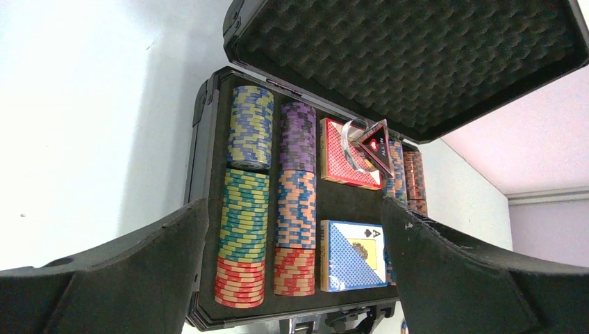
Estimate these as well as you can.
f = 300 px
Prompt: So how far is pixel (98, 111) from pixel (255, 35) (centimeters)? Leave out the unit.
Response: 14.0

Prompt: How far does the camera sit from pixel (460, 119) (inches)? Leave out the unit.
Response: 16.1

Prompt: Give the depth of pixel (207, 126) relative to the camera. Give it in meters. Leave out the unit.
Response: 0.241

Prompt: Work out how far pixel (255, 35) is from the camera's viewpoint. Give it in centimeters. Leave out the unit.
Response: 25.5

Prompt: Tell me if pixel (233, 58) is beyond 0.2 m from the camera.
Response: Yep

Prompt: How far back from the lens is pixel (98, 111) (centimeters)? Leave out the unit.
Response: 23.2

